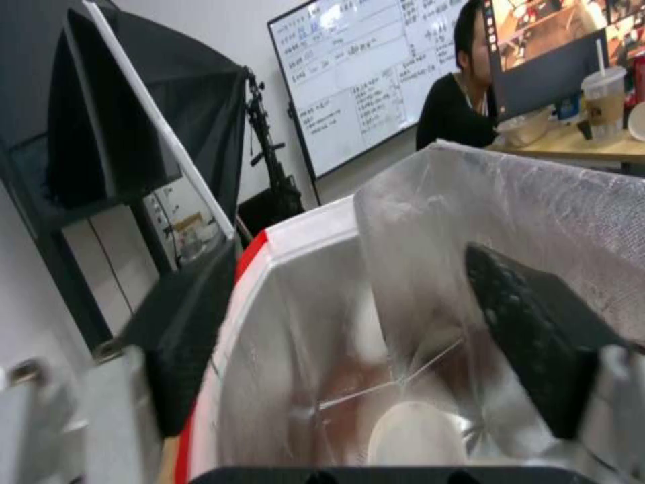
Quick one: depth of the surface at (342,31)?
2.26 m
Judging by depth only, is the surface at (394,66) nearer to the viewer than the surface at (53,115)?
no
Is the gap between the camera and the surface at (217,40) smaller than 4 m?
yes
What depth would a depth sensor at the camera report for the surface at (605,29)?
0.93 m
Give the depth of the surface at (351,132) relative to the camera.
2.40 m
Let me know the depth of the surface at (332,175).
2.61 m
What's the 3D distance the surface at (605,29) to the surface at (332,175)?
1.83 m
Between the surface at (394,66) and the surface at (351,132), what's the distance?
0.48 m
